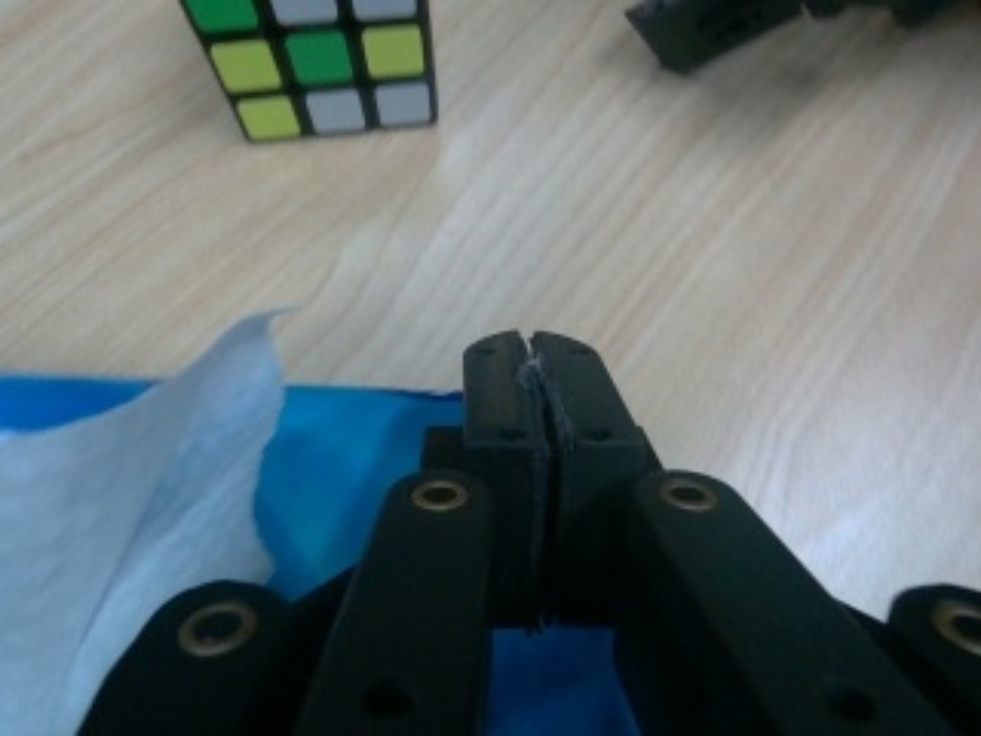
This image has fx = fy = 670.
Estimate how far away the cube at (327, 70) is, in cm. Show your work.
Actual span ≈ 5.4 cm
Endpoints: (216, 70), (433, 70)
Span in pixels = 433 − 216 = 217 px
Distance = focal length × actual span ÷ span in pixels = 670 × 5.4 ÷ 217 = 16.7 cm
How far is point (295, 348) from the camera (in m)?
0.167
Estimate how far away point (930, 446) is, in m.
0.154
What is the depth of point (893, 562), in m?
0.145
